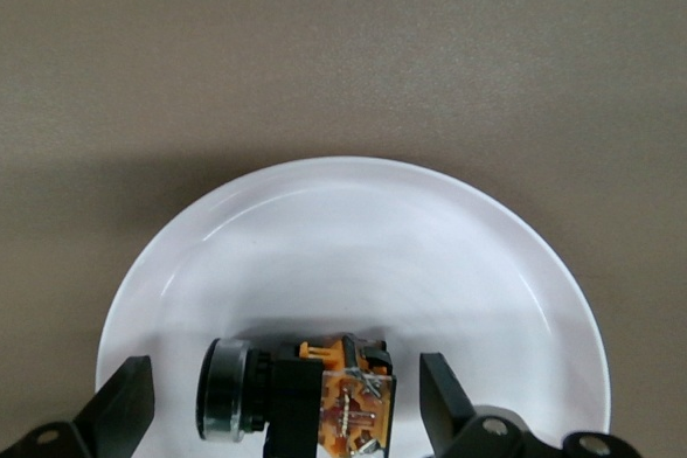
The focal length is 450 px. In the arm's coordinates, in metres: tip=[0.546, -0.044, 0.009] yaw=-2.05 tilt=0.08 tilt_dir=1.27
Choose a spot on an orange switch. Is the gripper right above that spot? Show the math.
Orange switch: at (303, 401)
Where the gripper would land: (285, 362)
Gap right in the picture ≈ 0.007 m
Gap up in the picture ≈ -0.007 m
Picture right, in the arm's axes = (cos(yaw), sin(yaw)) = (cos(-2.05), sin(-2.05)) = (-0.461, -0.887)
Picture up, in the arm's axes = (-sin(yaw), cos(yaw)) = (0.887, -0.461)
Move = gap right * picture right + gap up * picture up = 0.007 * (-0.461, -0.887) + (-0.007) * (0.887, -0.461) = (-0.009, -0.003) m
Goal = tip + move = (0.546, -0.044) + (-0.009, -0.003) = (0.537, -0.047) m
Length of the move = sqrt((-0.009)^2 + (-0.003)^2) = 0.009 m
Lined up (within 0.02 m)? 0.009 < 0.02, so yes
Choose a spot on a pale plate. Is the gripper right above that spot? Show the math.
Pale plate: at (406, 255)
Where the gripper would land: (285, 362)
Gap right in the picture ≈ 0.044 m
Gap up in the picture ≈ 0.037 m
Picture right, in the arm's axes = (cos(yaw), sin(yaw)) = (cos(-2.05), sin(-2.05)) = (-0.461, -0.887)
Picture up, in the arm's axes = (-sin(yaw), cos(yaw)) = (0.887, -0.461)
Move = gap right * picture right + gap up * picture up = 0.044 * (-0.461, -0.887) + 0.037 * (0.887, -0.461) = (0.013, -0.056) m
Goal = tip + move = (0.546, -0.044) + (0.013, -0.056) = (0.559, -0.100) m
Length of the move = sqrt(0.013^2 + (-0.056)^2) = 0.057 m
Lined up (within 0.02 m)? 0.057 >= 0.02, so no
